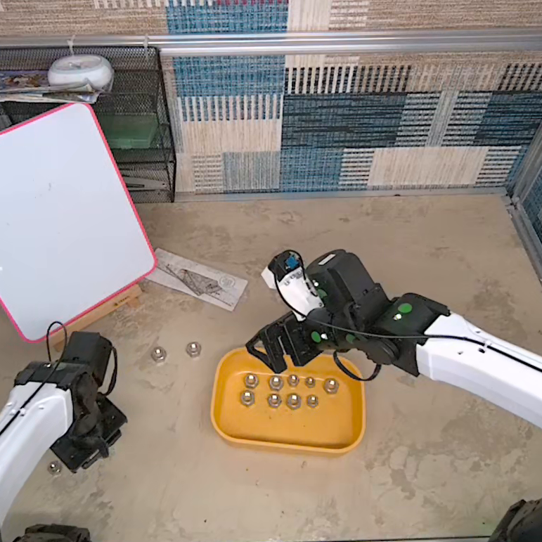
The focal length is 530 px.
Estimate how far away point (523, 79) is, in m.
1.051
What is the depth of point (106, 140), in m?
0.915
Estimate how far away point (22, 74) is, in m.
0.957
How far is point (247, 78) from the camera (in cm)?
103.8
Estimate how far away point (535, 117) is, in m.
1.123
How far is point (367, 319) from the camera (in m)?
0.627
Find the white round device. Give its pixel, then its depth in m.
(89, 72), 0.902 m
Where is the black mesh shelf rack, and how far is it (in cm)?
(14, 88), 92.7 cm
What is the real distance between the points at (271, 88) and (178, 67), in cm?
18.7
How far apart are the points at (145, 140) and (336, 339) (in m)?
0.514
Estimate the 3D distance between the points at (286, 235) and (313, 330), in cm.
48.4
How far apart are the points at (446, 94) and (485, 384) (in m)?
0.731
